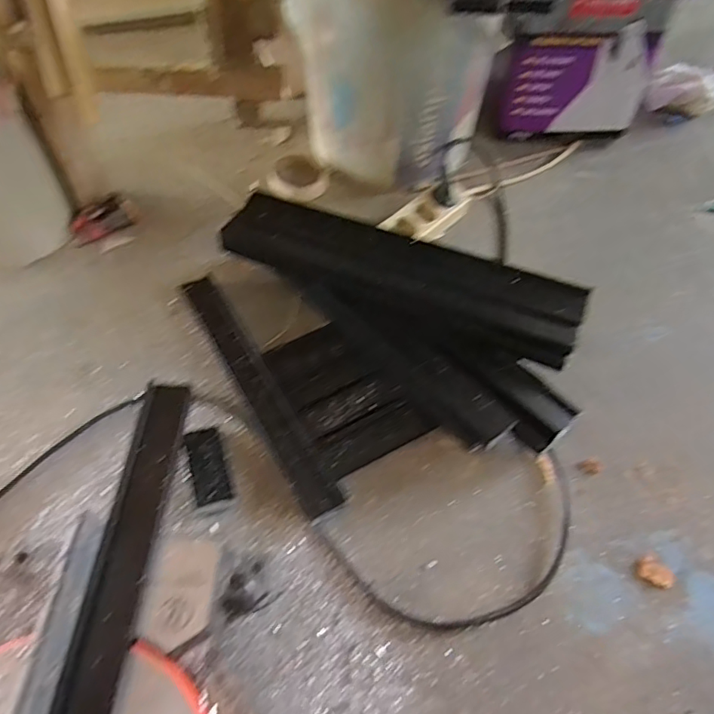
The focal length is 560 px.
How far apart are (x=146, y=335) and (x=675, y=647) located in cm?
67.6

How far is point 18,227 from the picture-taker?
2.452 ft

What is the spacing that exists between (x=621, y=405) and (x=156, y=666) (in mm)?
562

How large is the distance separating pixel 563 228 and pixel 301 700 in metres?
0.729

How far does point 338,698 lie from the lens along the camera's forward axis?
501 mm

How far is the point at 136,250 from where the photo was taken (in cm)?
79.6

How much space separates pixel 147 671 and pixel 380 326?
0.418 meters

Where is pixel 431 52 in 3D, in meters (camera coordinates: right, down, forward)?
(0.093, -0.378, 0.703)

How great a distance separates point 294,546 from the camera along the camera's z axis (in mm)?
575

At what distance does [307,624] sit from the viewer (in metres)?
0.536

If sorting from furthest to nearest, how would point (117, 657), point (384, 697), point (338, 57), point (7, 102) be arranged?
point (338, 57) > point (7, 102) > point (384, 697) > point (117, 657)

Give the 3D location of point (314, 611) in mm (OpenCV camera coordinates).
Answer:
(-42, 246, 542)

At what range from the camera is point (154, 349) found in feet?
2.337

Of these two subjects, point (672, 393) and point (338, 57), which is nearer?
point (672, 393)

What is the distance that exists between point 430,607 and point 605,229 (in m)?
0.619

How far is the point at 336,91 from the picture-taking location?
798 mm

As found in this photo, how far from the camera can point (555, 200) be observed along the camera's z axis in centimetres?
90.4

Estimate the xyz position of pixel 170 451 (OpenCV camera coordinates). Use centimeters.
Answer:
(-18.3, 9.2, 55.1)

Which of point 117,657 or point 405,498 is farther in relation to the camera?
point 405,498

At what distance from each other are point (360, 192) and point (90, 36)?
0.599 meters

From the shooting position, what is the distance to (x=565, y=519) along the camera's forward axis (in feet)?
1.967

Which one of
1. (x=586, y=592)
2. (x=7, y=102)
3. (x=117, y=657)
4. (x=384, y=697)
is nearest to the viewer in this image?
(x=117, y=657)

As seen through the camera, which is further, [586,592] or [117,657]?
[586,592]
